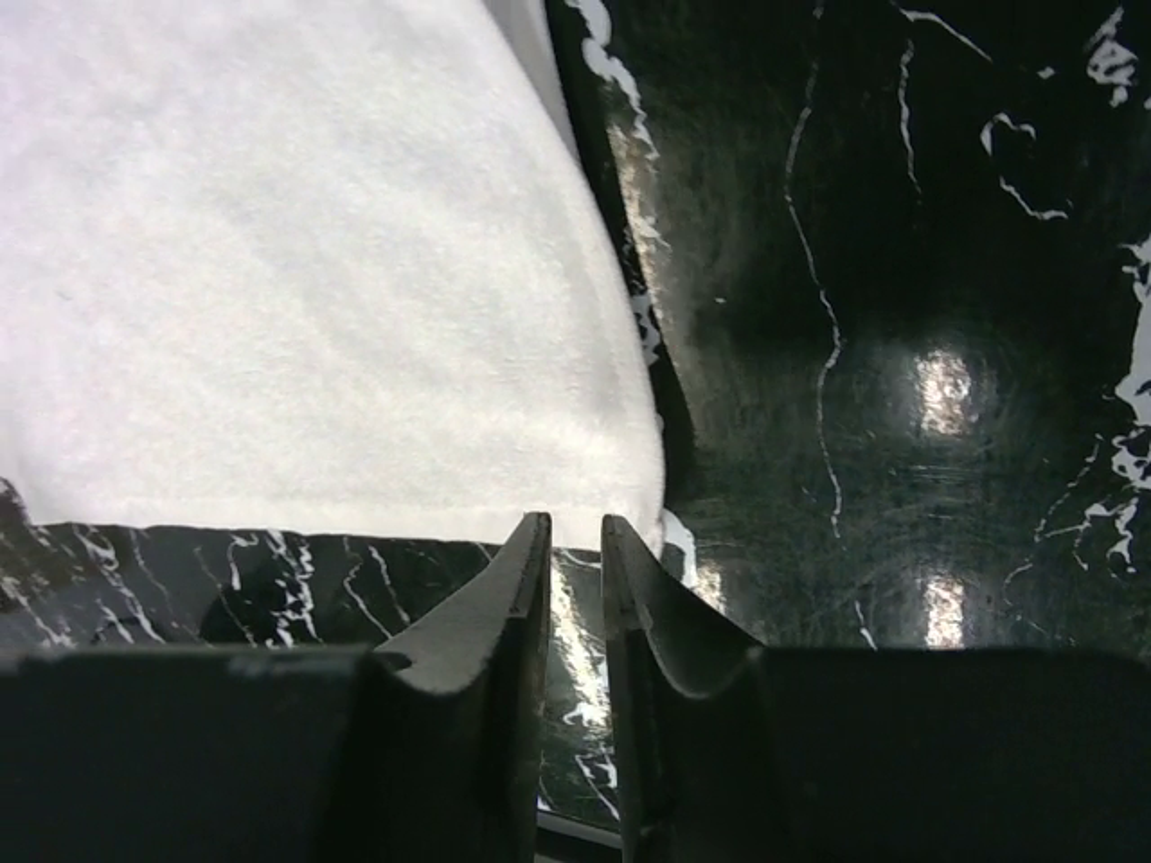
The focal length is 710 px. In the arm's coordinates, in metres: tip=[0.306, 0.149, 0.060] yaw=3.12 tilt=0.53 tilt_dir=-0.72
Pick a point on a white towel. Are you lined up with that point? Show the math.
White towel: at (313, 295)
Going straight down, the gripper lands at: (644, 435)
Gap right in the picture ≈ -0.106 m
Gap up in the picture ≈ 0.023 m
Picture right, in the arm's axes = (cos(yaw), sin(yaw)) = (cos(3.12), sin(3.12)) = (-1.000, 0.022)
Picture up, in the arm's axes = (-sin(yaw), cos(yaw)) = (-0.022, -1.000)
Move = gap right × picture right + gap up × picture up = -0.106 × (-1.000, 0.022) + 0.023 × (-0.022, -1.000) = (0.105, -0.025) m
New position = tip + move = (0.306, 0.149) + (0.105, -0.025) = (0.411, 0.124) m
Length of the move = √(0.105² + (-0.025)²) = 0.108 m
Lined up (within 0.02 m)? 0.108 ≥ 0.02, so no
